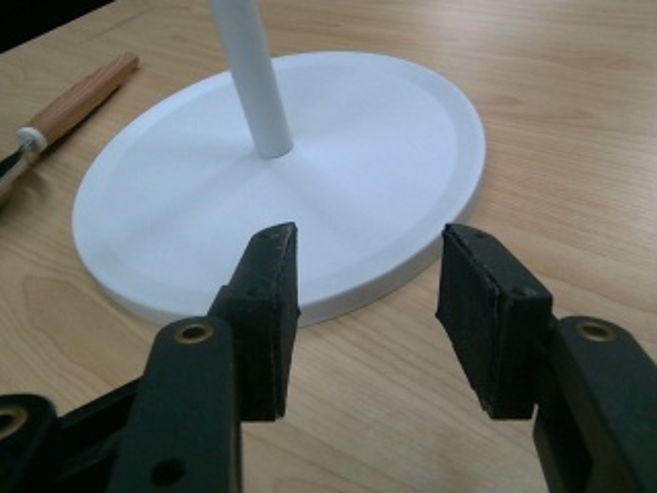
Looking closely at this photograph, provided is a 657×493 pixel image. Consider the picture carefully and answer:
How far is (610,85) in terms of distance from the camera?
23.8cm

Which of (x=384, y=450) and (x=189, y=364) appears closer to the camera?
(x=189, y=364)

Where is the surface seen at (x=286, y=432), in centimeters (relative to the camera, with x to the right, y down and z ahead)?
(-1.3, 5.8, 14.0)

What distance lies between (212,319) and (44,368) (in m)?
0.139

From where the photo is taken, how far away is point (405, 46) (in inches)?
12.09

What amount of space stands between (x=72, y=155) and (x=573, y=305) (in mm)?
286

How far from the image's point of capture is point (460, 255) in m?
0.091

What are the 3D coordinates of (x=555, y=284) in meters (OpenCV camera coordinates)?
(0.083, 0.014, 0.160)

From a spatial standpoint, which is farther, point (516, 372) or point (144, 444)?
point (516, 372)

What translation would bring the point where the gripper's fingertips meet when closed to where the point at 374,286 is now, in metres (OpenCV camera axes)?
(0.004, 0.008, 0.051)

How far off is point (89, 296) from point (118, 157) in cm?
9.0

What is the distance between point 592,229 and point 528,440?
9.3cm

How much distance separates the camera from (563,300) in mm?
155

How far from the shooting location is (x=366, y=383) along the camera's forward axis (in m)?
0.147

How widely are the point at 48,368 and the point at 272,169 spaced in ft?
0.409

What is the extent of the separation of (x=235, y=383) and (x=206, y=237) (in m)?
0.140

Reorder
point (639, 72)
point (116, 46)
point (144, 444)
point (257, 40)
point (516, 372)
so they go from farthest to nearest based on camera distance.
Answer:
1. point (116, 46)
2. point (639, 72)
3. point (257, 40)
4. point (516, 372)
5. point (144, 444)

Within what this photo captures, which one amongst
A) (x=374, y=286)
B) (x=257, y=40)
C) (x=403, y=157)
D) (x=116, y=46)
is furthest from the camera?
(x=116, y=46)

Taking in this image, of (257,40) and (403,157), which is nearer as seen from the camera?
(257,40)

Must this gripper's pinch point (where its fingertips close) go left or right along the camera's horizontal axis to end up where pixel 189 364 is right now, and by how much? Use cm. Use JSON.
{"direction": "left", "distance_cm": 3.2}

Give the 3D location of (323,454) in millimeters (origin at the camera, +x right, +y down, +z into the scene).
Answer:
(-1, 62, 133)

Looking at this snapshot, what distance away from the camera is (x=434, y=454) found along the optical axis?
0.128 m

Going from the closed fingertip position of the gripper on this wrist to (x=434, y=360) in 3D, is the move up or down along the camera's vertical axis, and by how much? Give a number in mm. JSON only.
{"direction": "down", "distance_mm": 32}

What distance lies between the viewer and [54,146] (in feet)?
0.961

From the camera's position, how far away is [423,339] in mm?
154

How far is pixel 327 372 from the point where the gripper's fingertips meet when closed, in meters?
0.055

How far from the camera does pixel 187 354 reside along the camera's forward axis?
0.065 meters
